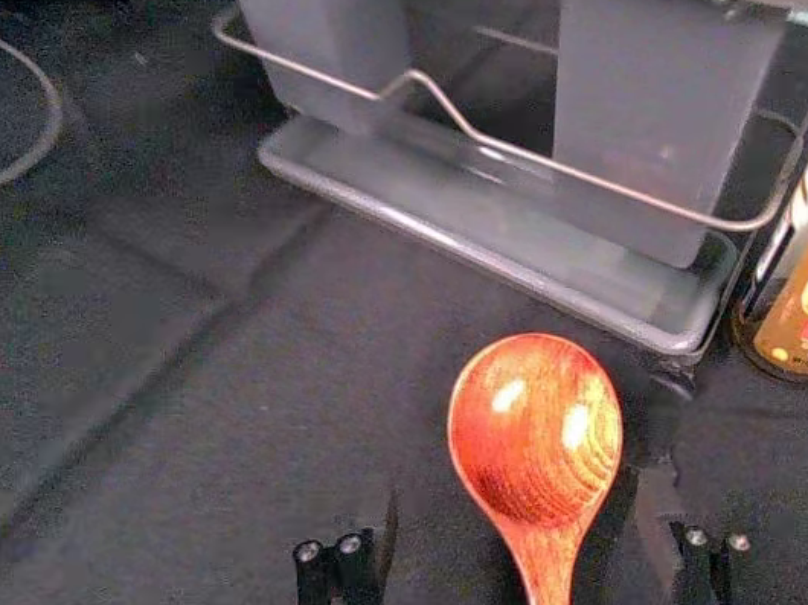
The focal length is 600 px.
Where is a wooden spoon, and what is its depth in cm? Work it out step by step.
Pixel: (537, 430)
Opposite edges: (478, 505), (622, 428)
Apparent size = √((622 − 478)² + (505 − 428)²) = 163 px
True size ≈ 5.4 cm
Depth = focal length × true size / apparent size = 600 × 5.4 / 163 = 19.9 cm
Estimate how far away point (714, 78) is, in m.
0.16
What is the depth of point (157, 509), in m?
0.22
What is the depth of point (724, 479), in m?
0.22
